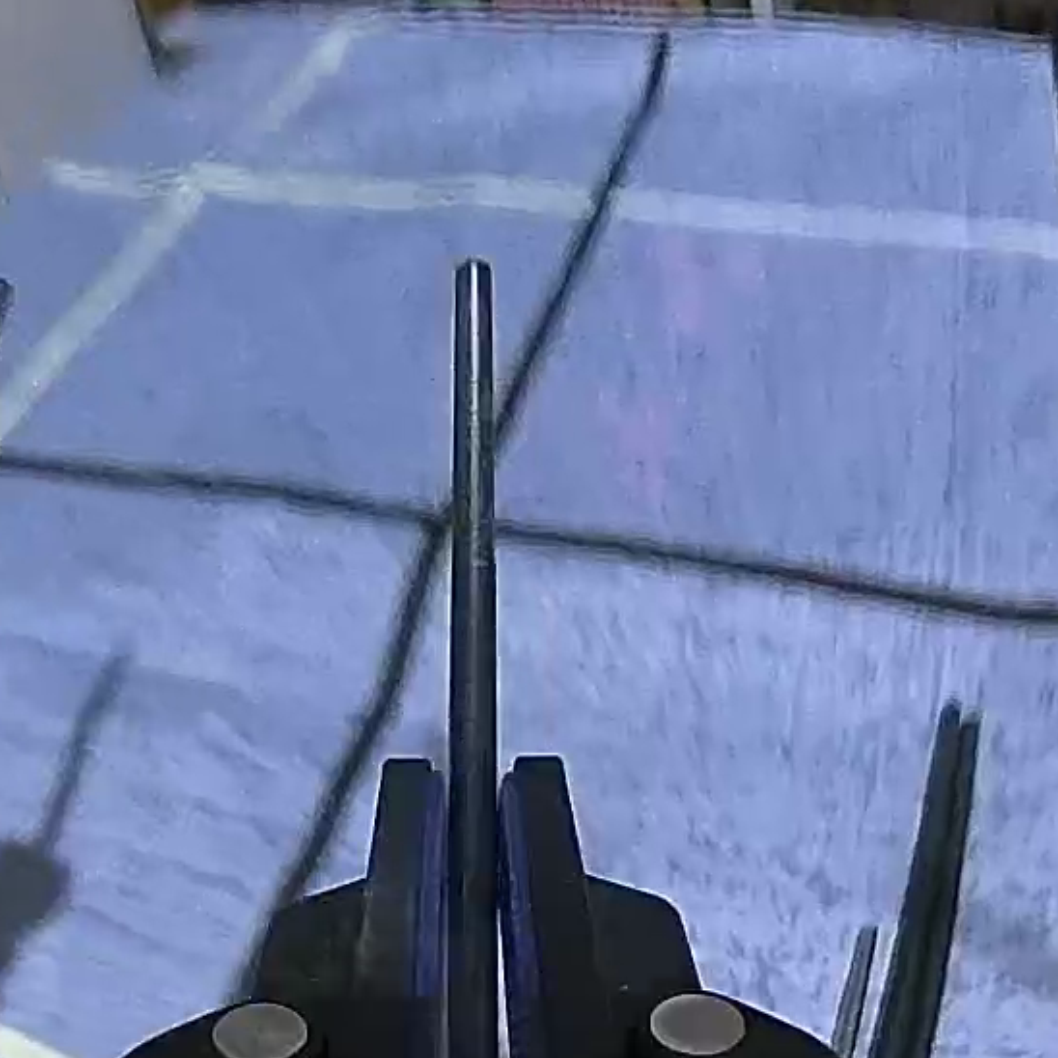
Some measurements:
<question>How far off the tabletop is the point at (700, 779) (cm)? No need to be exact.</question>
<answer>Its height is 0 cm.</answer>
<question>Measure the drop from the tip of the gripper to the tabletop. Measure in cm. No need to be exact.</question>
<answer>The drop is 9 cm.</answer>
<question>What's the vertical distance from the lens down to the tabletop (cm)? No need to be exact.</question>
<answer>The camera is at 21 cm.</answer>
